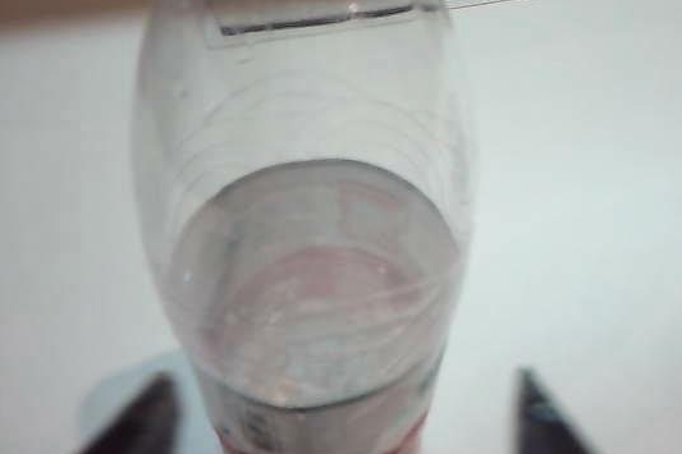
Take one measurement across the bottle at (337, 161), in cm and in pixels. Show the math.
Physical size ≈ 19.1 cm
Edges: (133, 161), (470, 161)
Apparent size = 470 - 133 = 337 px
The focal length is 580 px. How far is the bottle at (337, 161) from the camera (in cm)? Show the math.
Distance = focal length * physical size / apparent size = 580 * 19.1 / 337 = 32.9 cm
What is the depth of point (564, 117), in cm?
37.9
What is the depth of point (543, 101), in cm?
38.9
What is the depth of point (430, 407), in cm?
23.7
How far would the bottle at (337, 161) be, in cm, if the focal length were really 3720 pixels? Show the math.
Distance = focal length * physical size / apparent size = 3720 * 19.1 / 337 = 210.8 cm
